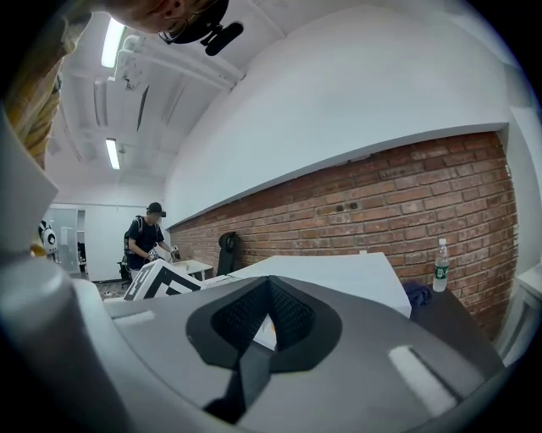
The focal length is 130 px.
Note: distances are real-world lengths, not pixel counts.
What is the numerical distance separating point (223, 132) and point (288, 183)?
92.0cm

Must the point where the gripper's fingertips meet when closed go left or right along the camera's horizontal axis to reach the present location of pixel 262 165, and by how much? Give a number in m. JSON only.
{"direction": "left", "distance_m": 0.044}

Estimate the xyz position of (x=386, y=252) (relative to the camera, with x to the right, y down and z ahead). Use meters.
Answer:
(0.552, 0.185, 0.469)

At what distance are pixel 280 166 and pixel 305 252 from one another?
529 mm

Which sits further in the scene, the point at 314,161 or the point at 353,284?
the point at 314,161

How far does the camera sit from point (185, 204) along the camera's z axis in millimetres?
1715

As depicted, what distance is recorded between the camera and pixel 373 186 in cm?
51.8

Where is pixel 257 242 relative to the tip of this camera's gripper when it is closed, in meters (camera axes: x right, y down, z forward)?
(-0.102, 0.172, 0.876)

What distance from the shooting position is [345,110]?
463mm

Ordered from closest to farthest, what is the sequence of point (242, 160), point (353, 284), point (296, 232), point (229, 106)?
point (353, 284) < point (296, 232) < point (242, 160) < point (229, 106)

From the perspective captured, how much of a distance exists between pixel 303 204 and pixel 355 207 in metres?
0.292

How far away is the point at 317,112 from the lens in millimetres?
553

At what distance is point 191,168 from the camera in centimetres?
162.0

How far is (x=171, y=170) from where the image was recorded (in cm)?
272.0

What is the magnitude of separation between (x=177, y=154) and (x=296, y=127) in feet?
10.101

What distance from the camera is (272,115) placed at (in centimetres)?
74.0

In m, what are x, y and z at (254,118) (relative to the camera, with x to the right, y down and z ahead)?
(-0.127, -0.736, 0.845)

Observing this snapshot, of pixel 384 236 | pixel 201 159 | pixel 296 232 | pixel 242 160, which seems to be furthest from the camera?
pixel 201 159

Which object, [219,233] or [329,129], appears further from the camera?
[219,233]

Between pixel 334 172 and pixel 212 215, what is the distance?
134.7cm

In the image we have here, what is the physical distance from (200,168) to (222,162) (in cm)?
54.1

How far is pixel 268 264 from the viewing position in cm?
45.7

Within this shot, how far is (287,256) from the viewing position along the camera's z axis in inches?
21.15

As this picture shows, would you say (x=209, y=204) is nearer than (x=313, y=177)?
No

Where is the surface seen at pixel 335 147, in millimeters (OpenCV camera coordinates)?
(298, -305, 509)

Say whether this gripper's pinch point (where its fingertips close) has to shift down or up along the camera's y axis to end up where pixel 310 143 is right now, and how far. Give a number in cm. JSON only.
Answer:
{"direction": "up", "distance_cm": 41.4}

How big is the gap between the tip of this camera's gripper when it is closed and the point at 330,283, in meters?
0.210
